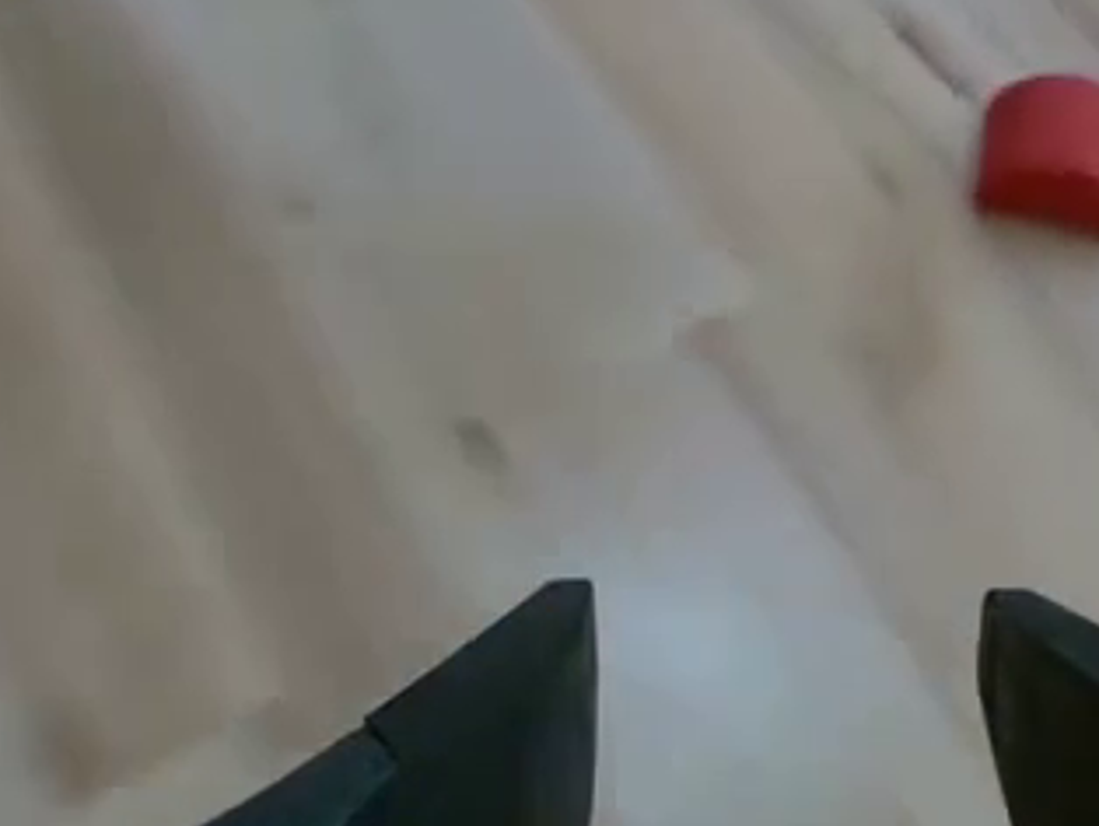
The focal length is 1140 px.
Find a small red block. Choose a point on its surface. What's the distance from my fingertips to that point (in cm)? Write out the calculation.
Where the fingertips would meet: at (801, 630), depth ~ 10.9 cm
Small red block: at (1058, 120), depth ~ 27.5 cm
Forward = object depth - fingertip depth = 27.5 - 10.9 = 16.6 cm
Right of the fingertips ~ 7.9 cm
Down from the fingertips ~ -9.5 cm
Distance = sqrt(forward**2 + right**2 + down**2) = sqrt(16.6**2 + 7.9**2 + (-9.5)**2) = 20.7 cm
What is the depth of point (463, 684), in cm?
8.2
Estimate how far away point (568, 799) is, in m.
0.091
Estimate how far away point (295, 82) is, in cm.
28.8
